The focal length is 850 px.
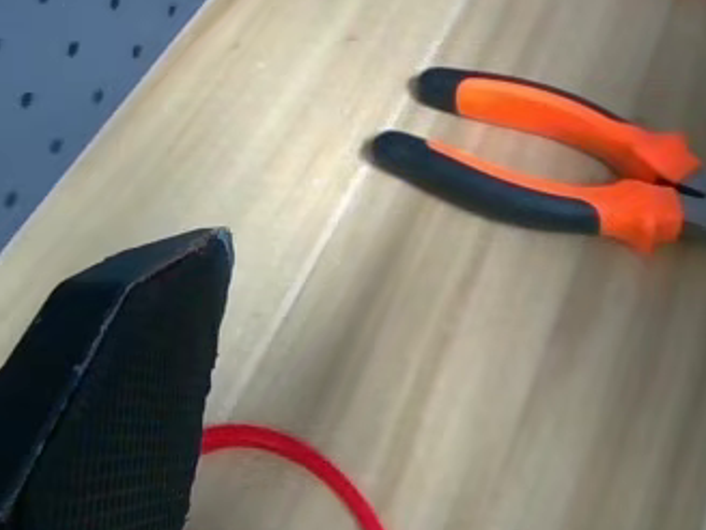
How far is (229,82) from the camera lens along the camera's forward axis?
12.56 inches

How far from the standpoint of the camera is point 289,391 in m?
0.26

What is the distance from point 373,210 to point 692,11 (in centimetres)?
15.4

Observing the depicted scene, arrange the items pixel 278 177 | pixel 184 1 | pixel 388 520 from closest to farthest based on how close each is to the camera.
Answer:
pixel 388 520, pixel 278 177, pixel 184 1

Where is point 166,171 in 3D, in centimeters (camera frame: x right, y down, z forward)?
(-6.4, -3.3, 30.2)

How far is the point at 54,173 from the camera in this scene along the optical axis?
33.9 centimetres

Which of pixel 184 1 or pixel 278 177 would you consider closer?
pixel 278 177

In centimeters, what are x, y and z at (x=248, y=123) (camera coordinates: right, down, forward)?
(-3.7, -5.1, 31.0)

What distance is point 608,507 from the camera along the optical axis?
0.23 meters

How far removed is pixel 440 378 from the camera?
25.7 centimetres

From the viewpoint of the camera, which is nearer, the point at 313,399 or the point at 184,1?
the point at 313,399

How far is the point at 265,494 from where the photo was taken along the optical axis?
24.7cm

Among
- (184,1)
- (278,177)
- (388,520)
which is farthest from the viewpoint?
(184,1)

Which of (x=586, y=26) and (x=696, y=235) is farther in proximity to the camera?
(x=586, y=26)

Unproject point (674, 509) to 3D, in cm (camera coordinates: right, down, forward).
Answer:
(8.8, 6.7, 23.1)

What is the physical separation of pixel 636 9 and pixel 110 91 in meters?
0.21

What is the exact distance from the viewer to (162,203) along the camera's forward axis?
296 millimetres

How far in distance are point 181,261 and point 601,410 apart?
0.610 feet

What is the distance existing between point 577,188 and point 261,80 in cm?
12.5

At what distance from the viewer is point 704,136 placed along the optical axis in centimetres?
28.9

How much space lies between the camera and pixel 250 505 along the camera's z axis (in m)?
0.25

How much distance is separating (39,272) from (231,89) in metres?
0.09

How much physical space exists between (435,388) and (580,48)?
0.15m
